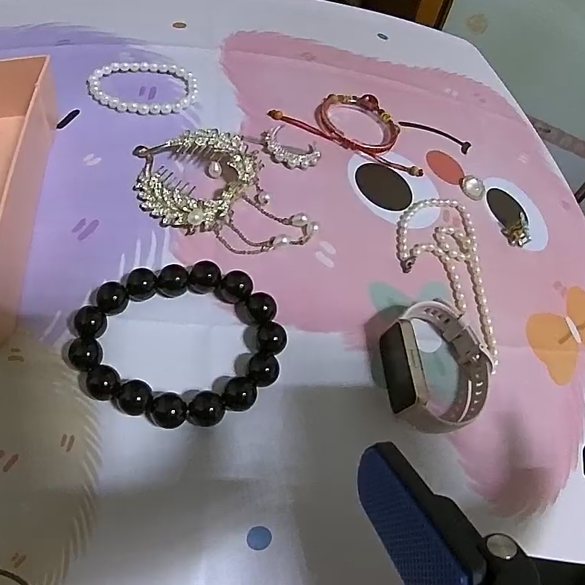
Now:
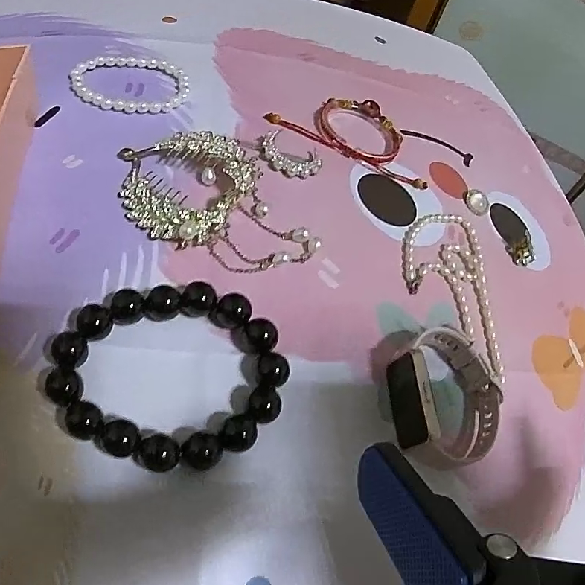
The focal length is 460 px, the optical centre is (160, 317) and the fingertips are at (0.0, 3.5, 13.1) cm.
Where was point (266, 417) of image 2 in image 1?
[265, 380]
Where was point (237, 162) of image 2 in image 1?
[240, 156]
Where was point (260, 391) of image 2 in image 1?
[259, 357]
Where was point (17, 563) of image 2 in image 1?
[40, 513]
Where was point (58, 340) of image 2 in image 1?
[80, 314]
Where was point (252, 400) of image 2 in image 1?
[252, 365]
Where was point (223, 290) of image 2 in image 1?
[227, 268]
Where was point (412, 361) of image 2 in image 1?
[401, 330]
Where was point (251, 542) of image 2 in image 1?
[251, 496]
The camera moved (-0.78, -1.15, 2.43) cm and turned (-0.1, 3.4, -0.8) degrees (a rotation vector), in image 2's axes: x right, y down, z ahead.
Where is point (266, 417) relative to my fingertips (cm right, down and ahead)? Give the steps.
Same point in image 1: (265, 380)
Lens distortion: small
With the camera's turn undone = (265, 380) rotated by (0.1, -3.4, 0.8) degrees = (236, 380)
Shift in y = 380 - 417 = -37 px
Pixels from centre = 380 - 317 = 63 px
Depth = (focal length * move down - pixels from centre * move ahead) / shift = (460 * (-1.15) - 63 * 2.43) / (-37) = (-529 - 153.09) / (-37) = -682.09 / (-37) = 18.4 cm
Right of the camera ≈ 4.4 cm
Down from the camera ≈ 4.1 cm
From the fingertips = (right, down, depth) - fingertips = (4.4, 4.1, 18.4) - (0.0, 3.5, 13.1) = (4.4, 0.6, 5.3) cm
Would closing now pinch that exact spot? no
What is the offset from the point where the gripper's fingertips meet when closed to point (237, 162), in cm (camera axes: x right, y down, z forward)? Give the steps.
Same point in image 1: (240, 156)
Lens distortion: too large to triangulate
Estimated depth ≈ 22.7 cm
Right of the camera ≈ 4.0 cm
Down from the camera ≈ -8.0 cm
From the fingertips = (right, down, depth) - fingertips = (4.0, -8.0, 22.7) - (0.0, 3.5, 13.1) = (4.0, -11.5, 9.6) cm
Would closing now pinch that exact spot? no
